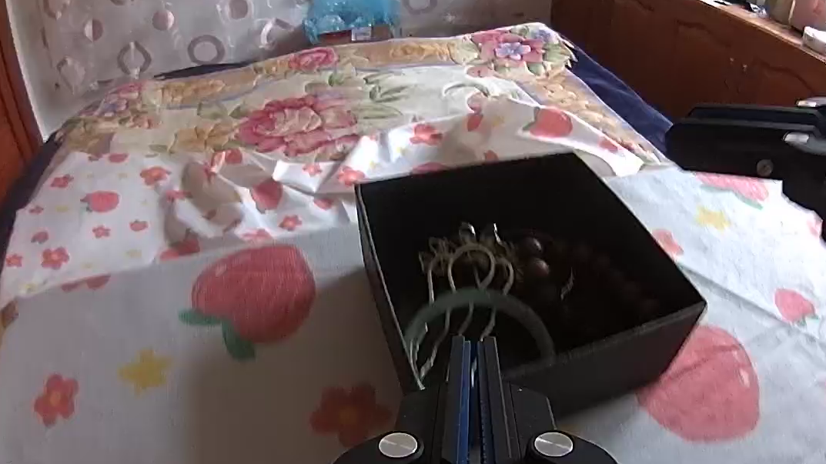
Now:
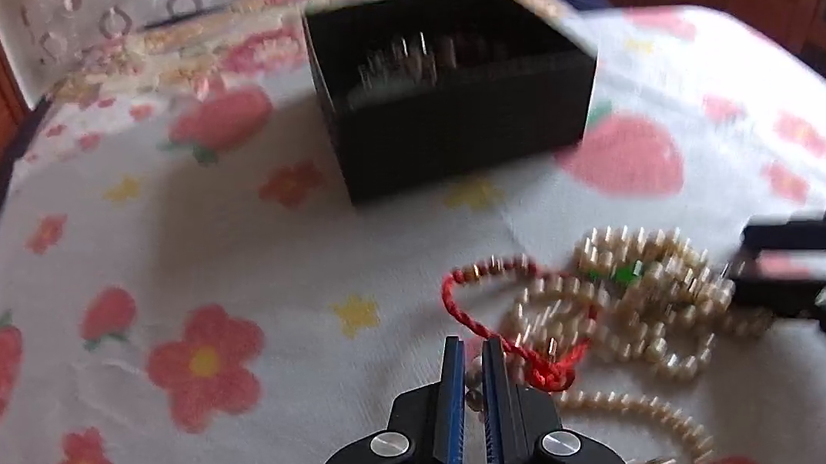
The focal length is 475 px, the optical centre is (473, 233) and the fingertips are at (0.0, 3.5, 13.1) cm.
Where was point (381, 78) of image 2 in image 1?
[448, 279]
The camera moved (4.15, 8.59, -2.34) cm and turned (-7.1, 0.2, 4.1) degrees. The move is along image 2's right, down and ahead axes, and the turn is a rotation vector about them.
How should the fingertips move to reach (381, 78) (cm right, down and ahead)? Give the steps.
Same point in image 1: (448, 279)
Lens distortion: small
With the camera's turn undone = (448, 279) rotated by (7.1, -0.2, -4.1) degrees = (448, 222)
Disparity in y = 222 - 78 = 144 px
Pixels from centre = 222 - 233 = -11 px
Depth = (focal length * move down - pixels from centre * move ahead) / disparity = (475 * 8.59 - (-11) * (-2.34)) / 144 = (4080.25 - 25.74) / 144 = 4054.51 / 144 = 28.2 cm
Right of the camera ~ -5.7 cm
Down from the camera ~ -9.7 cm
From the fingertips = (right, down, depth) - fingertips = (-5.7, -9.7, 28.2) - (0.0, 3.5, 13.1) = (-5.7, -13.2, 15.1) cm
Between the fingers? no
